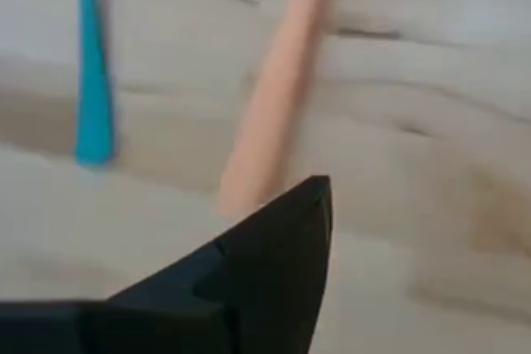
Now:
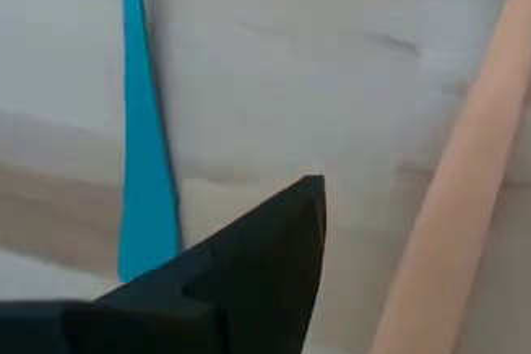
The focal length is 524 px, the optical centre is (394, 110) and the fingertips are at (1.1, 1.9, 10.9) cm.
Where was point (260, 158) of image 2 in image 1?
[161, 76]
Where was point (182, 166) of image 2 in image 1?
[115, 84]
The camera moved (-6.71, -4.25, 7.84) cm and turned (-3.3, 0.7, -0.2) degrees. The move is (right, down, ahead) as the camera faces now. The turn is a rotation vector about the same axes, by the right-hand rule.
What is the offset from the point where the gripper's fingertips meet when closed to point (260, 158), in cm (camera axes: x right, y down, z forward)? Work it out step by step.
Match in image 1: (161, 76)
Lens distortion: small
Without the rotation = (161, 76) rotated by (3.3, -0.7, 0.2) degrees = (152, 44)
Shift in y = 44 - 158 = -114 px
Pixels from centre = 44 - 110 = -66 px
Depth = (focal length * move down - pixels from centre * move ahead) / shift = (524 * (-4.25) - (-66) * 7.84) / (-114) = (-2227 - (-517.44)) / (-114) = -1709.56 / (-114) = 15.0 cm
Right of the camera = (x - centre x) * depth / focal length = (260 - 394) * 15.0 / 524 = -3.8 cm
Down from the camera = (y - centre y) * depth / focal length = (158 - 110) * 15.0 / 524 = 1.4 cm
From the fingertips = (right, down, depth) - fingertips = (-3.8, 1.4, 15.0) - (1.1, 1.9, 10.9) = (-4.9, -0.5, 4.1) cm
If I closed now, would that point be between the fingertips? no
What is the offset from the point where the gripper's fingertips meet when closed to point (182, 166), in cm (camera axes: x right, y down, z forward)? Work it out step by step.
Match in image 1: (115, 84)
Lens distortion: small
Without the rotation = (115, 84) rotated by (3.3, -0.7, 0.2) degrees = (106, 52)
Shift in y = 52 - 166 = -114 px
Pixels from centre = 52 - 110 = -58 px
Depth = (focal length * move down - pixels from centre * move ahead) / shift = (524 * (-4.25) - (-58) * 7.84) / (-114) = (-2227 - (-454.72)) / (-114) = -1772.28 / (-114) = 15.5 cm
Right of the camera = (x - centre x) * depth / focal length = (182 - 394) * 15.5 / 524 = -6.3 cm
Down from the camera = (y - centre y) * depth / focal length = (166 - 110) * 15.5 / 524 = 1.7 cm
From the fingertips = (right, down, depth) - fingertips = (-6.3, 1.7, 15.5) - (1.1, 1.9, 10.9) = (-7.4, -0.2, 4.6) cm
If I closed now, would that point be between the fingertips? no
